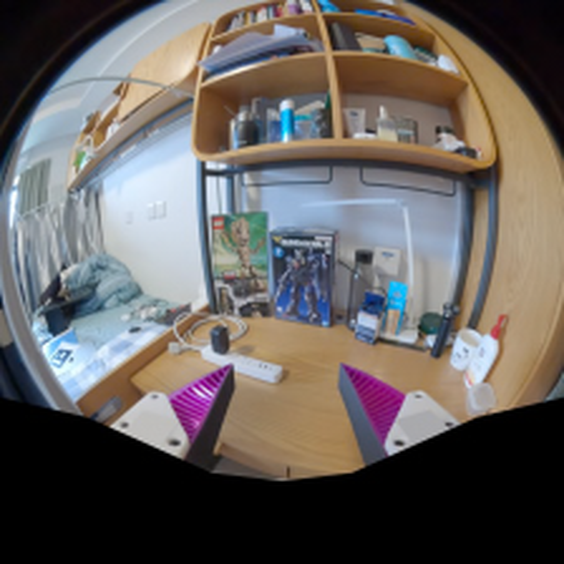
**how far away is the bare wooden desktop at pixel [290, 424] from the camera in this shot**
It's roughly 365 mm from the lens.

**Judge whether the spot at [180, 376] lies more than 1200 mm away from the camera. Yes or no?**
no

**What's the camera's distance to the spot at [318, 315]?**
Estimated at 693 mm.

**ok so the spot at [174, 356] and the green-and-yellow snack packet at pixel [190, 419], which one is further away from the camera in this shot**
I can't see the green-and-yellow snack packet here.

